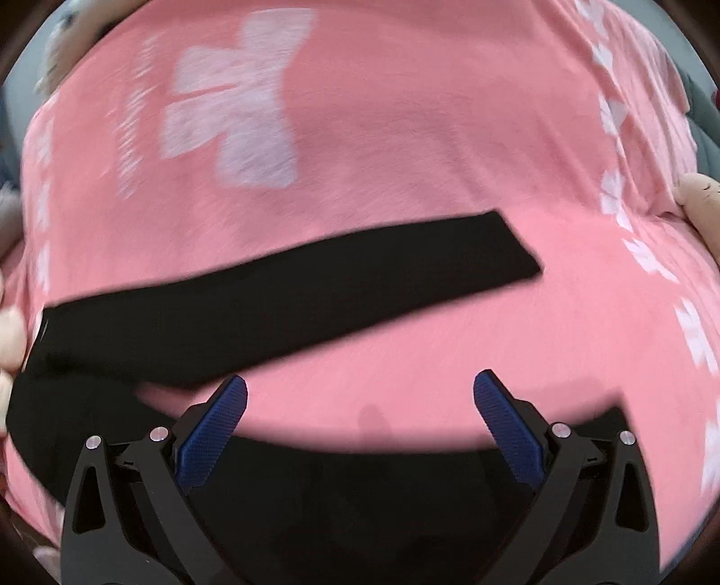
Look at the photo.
Operator: Depth comparison between the spot at pixel (221, 183) and the spot at pixel (347, 274): which is farther? Answer in JSON.
Robot: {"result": "spot at pixel (221, 183)"}
Operator: Looking at this photo, what's the depth of the spot at pixel (368, 275) (mm)? Roughly is fine. Answer in JSON.
Robot: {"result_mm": 254}
Operator: Is the spot at pixel (301, 374) further away from the camera than the spot at pixel (422, 185)? Answer in JSON.
Robot: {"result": false}
Operator: is the spot at pixel (128, 214) more distant from the lens than the spot at pixel (147, 314)
Answer in JSON.
Robot: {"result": true}
Operator: Let me check the distance from the spot at pixel (347, 274) to the spot at pixel (368, 275). (in mm) Roughly is fine. Answer in JSON.
Robot: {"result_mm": 20}
